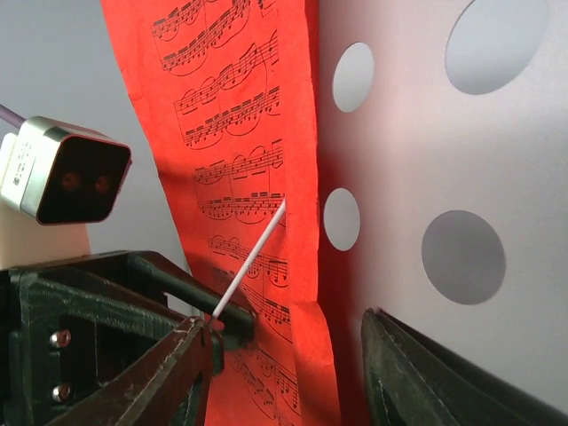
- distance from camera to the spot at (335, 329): 12 cm
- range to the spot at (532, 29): 6 cm
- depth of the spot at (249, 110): 17 cm
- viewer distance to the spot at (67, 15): 54 cm
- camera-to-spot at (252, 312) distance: 17 cm
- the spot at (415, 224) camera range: 9 cm
